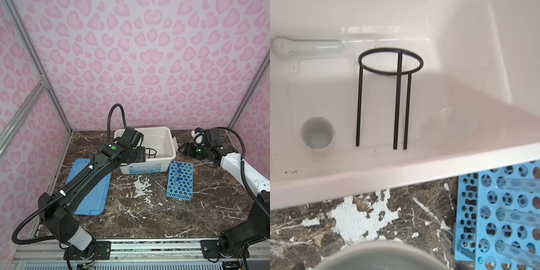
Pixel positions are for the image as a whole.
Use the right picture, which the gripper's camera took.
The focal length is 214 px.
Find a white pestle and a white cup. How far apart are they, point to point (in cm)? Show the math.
White pestle: pixel (308, 47), depth ≈ 31.7 cm
White cup: pixel (316, 132), depth ≈ 27.2 cm
Offset in the image plane ≈ 12.6 cm
Depth offset = 31.7 - 27.2 = 4.5 cm
Straight-line distance = √(offset in the image plane² + depth offset²) = √(12.6² + 4.5²) = 13.4 cm
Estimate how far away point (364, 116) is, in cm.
32.7
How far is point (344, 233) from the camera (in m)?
0.303
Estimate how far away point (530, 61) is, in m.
0.207
